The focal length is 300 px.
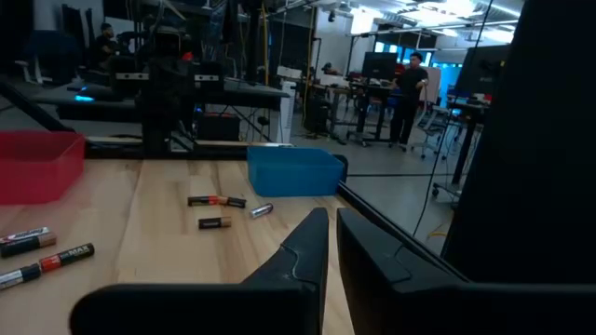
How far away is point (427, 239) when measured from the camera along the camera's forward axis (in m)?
2.249

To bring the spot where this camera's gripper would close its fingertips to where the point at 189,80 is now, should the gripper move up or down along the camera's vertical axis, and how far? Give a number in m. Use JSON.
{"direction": "up", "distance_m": 0.178}

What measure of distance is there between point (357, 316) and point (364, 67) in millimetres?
5169

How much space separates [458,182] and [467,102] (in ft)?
2.951

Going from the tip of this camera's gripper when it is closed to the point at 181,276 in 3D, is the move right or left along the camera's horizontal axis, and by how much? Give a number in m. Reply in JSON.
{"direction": "left", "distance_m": 0.147}

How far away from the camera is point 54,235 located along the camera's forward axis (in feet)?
1.196

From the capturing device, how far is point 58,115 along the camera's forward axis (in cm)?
88.6

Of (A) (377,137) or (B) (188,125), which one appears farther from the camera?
(A) (377,137)

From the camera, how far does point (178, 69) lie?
51.5cm

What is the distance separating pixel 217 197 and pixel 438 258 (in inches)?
14.39

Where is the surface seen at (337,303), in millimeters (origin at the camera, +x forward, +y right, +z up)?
(337, 41, -150)

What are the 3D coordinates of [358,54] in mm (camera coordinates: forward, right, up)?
(5377, 1041, 2067)

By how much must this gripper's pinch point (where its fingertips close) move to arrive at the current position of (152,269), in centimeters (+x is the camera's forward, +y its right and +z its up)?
(23.9, -18.3, -9.7)

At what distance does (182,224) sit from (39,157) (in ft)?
1.184

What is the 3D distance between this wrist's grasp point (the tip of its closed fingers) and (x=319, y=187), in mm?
506

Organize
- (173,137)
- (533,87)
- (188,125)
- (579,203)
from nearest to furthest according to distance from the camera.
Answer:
(173,137)
(188,125)
(579,203)
(533,87)

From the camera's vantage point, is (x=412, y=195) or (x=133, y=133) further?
(x=412, y=195)

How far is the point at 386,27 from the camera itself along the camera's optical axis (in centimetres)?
520.1

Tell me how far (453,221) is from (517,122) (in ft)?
2.081

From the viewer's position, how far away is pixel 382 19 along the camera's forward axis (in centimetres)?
521.8

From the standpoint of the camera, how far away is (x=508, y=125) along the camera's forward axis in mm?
1325

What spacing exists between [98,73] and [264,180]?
1.137m

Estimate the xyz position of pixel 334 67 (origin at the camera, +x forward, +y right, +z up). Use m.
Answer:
(5.385, 0.608, 1.834)

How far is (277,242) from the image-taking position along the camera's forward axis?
43.8 cm

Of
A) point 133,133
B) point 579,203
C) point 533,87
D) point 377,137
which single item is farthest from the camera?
point 377,137

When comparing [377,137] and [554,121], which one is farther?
[377,137]

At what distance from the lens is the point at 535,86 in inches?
45.21
